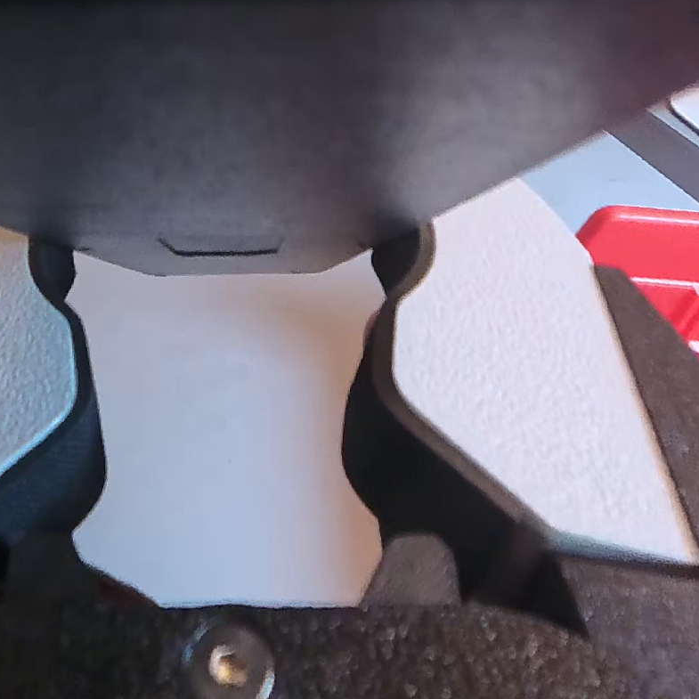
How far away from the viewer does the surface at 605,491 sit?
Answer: about 75 mm
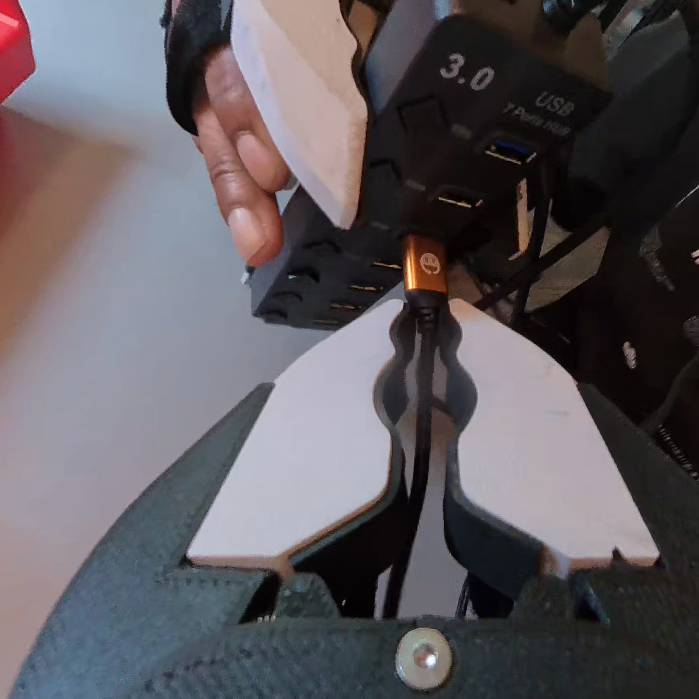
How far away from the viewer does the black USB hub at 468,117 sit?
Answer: about 99 mm
